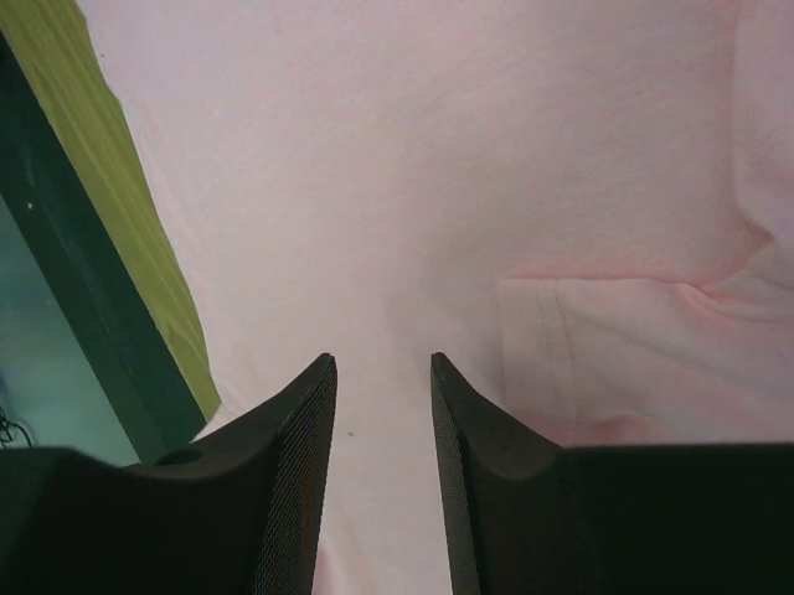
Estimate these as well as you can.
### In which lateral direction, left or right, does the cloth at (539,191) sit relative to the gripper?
right

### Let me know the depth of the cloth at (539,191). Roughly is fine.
about 6 in

